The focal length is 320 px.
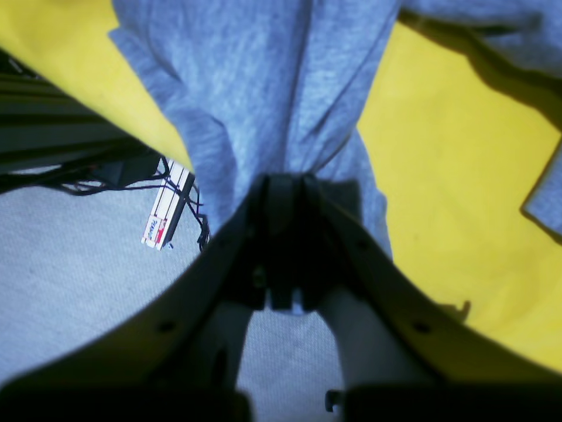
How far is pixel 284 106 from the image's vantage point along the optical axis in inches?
4.89

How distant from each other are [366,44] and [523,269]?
154mm

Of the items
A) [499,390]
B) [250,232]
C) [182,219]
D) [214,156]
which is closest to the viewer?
[499,390]

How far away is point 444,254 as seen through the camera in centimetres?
17.4

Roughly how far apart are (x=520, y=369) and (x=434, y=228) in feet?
0.43

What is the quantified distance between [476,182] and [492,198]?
0.043 feet

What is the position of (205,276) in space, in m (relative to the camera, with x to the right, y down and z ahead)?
(-0.017, 0.015, 0.073)

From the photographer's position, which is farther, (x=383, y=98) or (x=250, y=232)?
(x=383, y=98)

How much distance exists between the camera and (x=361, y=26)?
0.12 m

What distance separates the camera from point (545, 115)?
6.22 inches

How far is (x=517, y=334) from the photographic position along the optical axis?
0.19m

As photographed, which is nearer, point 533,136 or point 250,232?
point 250,232

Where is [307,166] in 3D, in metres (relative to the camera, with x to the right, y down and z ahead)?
(0.011, -0.018, 0.133)

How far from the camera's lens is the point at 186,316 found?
0.198ft

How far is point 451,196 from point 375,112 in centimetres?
5.9

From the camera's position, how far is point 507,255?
6.91 inches

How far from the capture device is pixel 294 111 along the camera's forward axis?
12.7 centimetres
